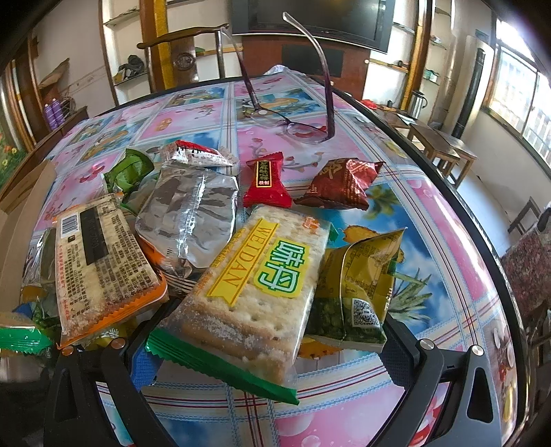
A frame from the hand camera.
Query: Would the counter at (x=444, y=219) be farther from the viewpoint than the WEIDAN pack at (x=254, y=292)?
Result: yes
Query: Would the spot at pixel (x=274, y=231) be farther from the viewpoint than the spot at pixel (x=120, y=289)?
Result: yes
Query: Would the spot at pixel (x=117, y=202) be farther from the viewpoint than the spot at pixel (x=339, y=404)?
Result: yes
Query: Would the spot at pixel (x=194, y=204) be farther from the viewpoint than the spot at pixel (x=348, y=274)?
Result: yes
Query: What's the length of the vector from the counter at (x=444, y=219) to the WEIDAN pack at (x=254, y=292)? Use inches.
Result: 6.8
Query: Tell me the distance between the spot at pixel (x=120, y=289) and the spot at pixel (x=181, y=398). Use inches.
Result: 2.6
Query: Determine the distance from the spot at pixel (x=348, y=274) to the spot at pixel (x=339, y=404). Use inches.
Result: 2.8
